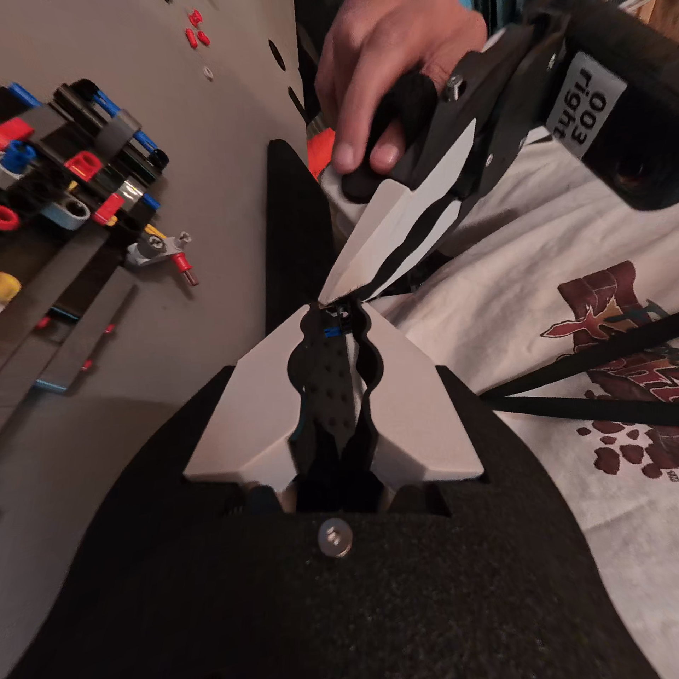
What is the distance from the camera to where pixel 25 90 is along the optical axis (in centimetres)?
11.2

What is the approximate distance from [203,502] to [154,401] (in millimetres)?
87

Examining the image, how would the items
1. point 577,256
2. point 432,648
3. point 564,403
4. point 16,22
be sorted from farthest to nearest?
point 577,256 → point 564,403 → point 16,22 → point 432,648

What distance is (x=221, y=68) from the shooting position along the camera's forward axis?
25.3cm

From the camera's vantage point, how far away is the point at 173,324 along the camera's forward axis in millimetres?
145

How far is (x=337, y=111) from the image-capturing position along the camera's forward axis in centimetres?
17.0

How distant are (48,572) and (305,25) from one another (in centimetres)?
132.3

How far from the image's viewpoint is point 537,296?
245 mm

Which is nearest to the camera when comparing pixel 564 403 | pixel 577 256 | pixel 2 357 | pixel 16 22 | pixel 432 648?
pixel 432 648

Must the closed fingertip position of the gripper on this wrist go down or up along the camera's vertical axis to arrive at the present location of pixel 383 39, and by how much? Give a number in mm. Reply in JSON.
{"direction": "up", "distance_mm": 115}

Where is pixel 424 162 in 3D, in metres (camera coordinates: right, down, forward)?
(0.035, -0.072, 0.115)

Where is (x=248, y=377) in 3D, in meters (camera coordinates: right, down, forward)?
(-0.029, 0.012, 0.090)

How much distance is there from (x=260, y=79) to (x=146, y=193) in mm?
290

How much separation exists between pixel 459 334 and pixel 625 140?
16.4 cm

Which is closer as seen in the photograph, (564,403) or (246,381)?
(246,381)

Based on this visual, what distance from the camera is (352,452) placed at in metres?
0.228

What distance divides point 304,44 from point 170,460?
3.092ft

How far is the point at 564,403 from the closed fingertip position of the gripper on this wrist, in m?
0.176

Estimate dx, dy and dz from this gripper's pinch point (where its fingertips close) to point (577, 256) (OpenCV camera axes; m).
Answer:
(0.203, -0.056, 0.091)

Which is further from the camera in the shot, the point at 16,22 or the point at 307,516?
the point at 16,22

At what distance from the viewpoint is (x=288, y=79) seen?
0.412m

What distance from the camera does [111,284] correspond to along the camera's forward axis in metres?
0.113

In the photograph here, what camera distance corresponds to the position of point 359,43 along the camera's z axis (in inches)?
5.24

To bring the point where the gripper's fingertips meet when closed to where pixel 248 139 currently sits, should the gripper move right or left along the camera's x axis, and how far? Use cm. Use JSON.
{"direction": "left", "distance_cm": 8.3}

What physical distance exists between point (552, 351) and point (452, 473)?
8.63 inches

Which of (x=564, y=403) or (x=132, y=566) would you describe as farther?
(x=564, y=403)

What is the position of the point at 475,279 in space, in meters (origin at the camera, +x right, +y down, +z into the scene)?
(0.131, -0.057, 0.273)
